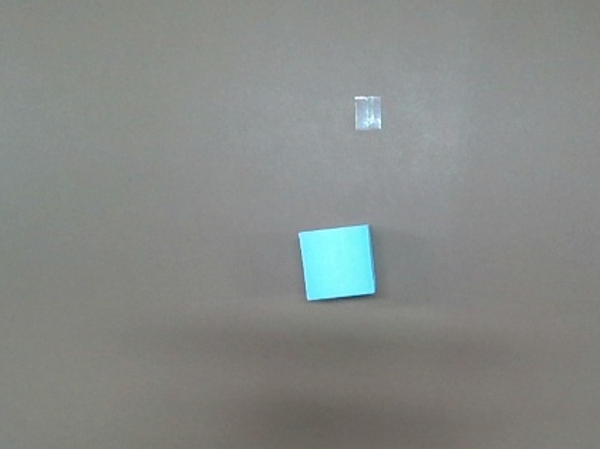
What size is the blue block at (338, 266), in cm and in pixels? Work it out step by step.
Physical span ≈ 6.3 cm
Opposite edges: (334, 229), (342, 297)
Span in pixels = √((342 − 334)² + (297 − 229)²) = 68 px
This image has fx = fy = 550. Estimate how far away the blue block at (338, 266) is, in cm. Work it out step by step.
Depth = focal length × physical span ÷ span in pixels = 550 × 6.3 ÷ 68 = 51.0 cm
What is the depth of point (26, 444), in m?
0.574
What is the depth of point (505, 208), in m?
0.519
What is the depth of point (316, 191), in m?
0.520
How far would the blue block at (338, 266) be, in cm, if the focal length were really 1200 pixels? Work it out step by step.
Depth = focal length × physical span ÷ span in pixels = 1200 × 6.3 ÷ 68 = 111.2 cm
